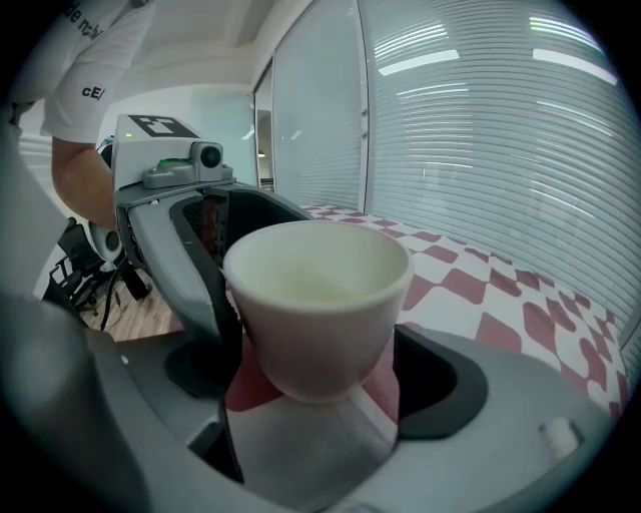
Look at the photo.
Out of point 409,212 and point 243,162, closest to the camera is point 409,212.
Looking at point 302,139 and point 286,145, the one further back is point 286,145.
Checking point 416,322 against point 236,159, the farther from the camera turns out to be point 236,159.
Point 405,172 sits 48.2 centimeters from the camera.
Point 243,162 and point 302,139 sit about 187.8 centimeters from each other.
